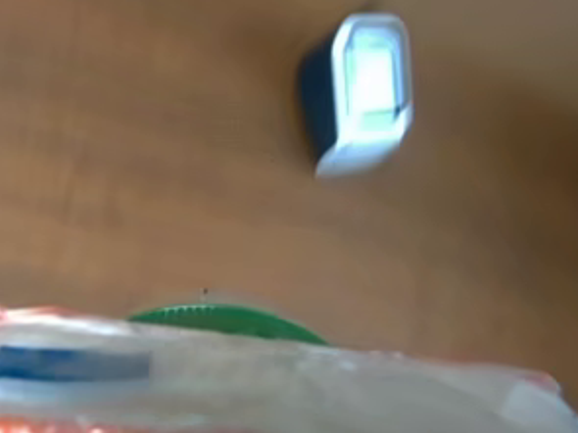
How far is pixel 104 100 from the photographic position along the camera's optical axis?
52.3 cm

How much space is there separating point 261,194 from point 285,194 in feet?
0.085

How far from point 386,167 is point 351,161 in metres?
0.071

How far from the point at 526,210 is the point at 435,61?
0.686ft

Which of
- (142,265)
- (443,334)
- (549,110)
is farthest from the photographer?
(549,110)

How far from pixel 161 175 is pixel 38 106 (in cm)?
11.5

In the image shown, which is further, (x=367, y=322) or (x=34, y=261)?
(x=367, y=322)

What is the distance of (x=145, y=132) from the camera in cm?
53.7

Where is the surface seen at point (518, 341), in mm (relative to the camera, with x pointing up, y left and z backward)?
(-136, -247, -728)

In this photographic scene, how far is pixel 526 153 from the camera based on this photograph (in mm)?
833

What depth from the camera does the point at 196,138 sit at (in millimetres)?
564

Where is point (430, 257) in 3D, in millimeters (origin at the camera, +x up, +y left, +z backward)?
(-42, -144, -687)

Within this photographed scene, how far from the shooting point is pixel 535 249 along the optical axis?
0.789m

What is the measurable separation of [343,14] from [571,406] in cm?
50.3

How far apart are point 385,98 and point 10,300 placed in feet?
1.231

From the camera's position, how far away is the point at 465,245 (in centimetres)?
72.3

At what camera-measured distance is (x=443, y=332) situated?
0.668 meters

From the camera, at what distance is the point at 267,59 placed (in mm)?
636

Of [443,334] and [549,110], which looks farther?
[549,110]

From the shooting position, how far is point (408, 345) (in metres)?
0.637

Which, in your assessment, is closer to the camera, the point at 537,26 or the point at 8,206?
the point at 8,206

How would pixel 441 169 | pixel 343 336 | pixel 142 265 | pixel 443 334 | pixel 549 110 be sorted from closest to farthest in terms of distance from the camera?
pixel 142 265, pixel 343 336, pixel 443 334, pixel 441 169, pixel 549 110

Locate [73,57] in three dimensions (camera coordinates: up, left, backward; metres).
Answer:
(0.134, 0.182, -0.517)
